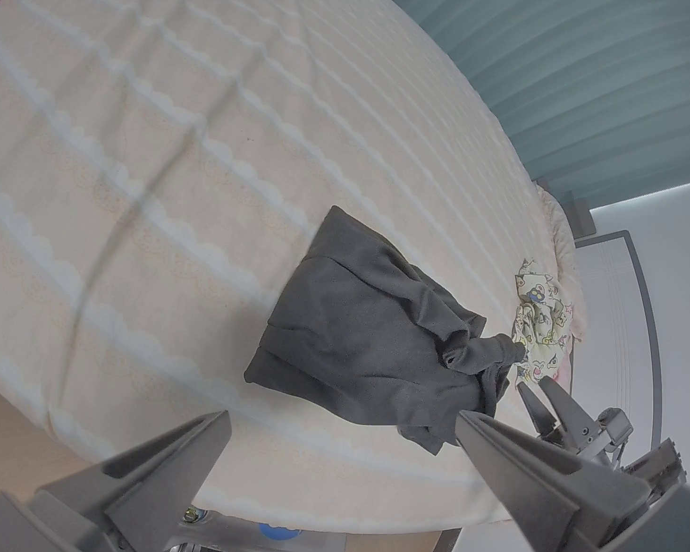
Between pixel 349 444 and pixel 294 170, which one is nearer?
pixel 349 444

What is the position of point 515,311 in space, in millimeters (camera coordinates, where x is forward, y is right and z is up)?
(487, 388, -75)

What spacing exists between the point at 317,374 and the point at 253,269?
3.67 inches

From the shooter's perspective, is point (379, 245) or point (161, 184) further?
point (379, 245)

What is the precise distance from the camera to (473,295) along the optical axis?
37.1cm

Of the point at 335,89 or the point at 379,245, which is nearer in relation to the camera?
the point at 379,245

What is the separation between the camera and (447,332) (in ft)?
0.774

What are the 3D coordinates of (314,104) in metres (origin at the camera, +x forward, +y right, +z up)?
(0.260, -0.036, 0.206)

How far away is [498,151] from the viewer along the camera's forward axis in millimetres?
743

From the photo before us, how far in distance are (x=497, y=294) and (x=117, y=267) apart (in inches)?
21.45

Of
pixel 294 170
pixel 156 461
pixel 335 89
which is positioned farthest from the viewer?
pixel 335 89

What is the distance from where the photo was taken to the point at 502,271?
474mm

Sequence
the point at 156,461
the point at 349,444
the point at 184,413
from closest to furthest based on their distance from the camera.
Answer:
the point at 156,461 → the point at 184,413 → the point at 349,444

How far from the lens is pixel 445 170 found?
41.3cm

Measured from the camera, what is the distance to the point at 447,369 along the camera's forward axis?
24.6 cm

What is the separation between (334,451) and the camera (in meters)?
0.179

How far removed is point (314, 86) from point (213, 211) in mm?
222

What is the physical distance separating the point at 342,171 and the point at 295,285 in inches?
6.01

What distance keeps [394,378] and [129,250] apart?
220mm

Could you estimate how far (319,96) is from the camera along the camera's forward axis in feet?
0.883

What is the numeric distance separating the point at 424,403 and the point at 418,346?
0.057 m

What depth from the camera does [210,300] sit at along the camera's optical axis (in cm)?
15.6

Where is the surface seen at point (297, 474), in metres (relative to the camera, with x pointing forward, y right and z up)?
(0.157, -0.038, -0.157)
